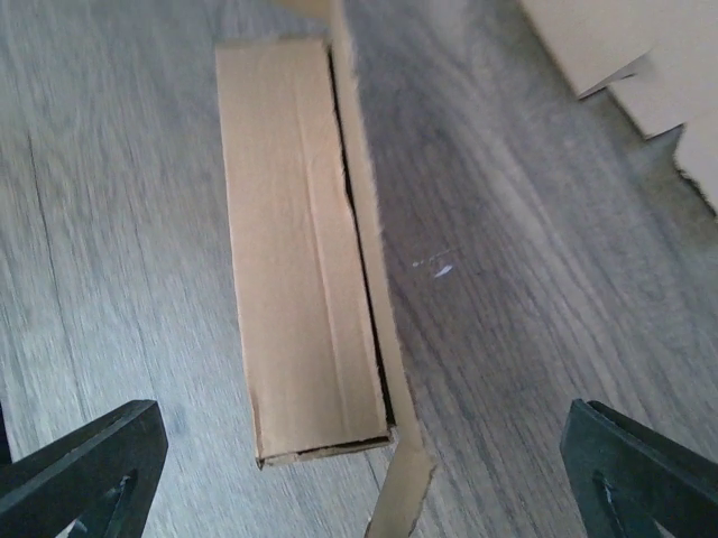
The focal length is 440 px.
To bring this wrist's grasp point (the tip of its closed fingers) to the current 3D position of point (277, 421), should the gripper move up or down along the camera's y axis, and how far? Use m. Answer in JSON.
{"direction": "down", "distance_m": 0.020}

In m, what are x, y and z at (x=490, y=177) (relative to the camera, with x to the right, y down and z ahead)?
(0.087, -0.059, 0.282)

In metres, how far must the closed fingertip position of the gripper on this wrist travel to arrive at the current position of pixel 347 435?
0.064

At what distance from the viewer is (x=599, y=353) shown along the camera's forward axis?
253 millimetres

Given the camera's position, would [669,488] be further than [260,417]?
No

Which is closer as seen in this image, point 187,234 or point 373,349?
point 373,349

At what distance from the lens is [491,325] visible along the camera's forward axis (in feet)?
0.843

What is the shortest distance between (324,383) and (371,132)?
18.8 centimetres

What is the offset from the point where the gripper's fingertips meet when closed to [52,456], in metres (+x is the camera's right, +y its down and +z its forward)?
(-0.048, -0.006, -0.029)

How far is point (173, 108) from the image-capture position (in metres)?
0.293

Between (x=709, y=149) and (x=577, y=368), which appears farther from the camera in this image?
(x=709, y=149)

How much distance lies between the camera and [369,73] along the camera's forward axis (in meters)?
0.302

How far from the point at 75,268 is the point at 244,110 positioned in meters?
0.158

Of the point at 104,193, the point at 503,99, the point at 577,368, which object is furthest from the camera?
the point at 503,99

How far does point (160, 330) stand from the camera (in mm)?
254

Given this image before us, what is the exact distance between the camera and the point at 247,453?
237 millimetres

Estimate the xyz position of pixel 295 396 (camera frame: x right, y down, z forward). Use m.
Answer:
(-0.022, 0.046, 0.157)

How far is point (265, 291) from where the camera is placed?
0.548 feet

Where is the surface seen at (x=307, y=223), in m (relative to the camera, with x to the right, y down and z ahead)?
(-0.020, -0.018, 0.175)

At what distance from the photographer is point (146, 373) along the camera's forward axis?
9.72 inches

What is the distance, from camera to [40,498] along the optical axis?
60mm

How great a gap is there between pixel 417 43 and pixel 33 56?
0.270 metres

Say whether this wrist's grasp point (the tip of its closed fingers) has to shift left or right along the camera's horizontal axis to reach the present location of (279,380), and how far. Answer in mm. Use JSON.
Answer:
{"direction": "left", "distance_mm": 29}

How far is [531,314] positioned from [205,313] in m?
0.192

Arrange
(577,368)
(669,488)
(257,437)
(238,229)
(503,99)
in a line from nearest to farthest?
1. (669,488)
2. (257,437)
3. (238,229)
4. (577,368)
5. (503,99)

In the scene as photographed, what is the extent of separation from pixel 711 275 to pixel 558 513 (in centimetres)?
17.3
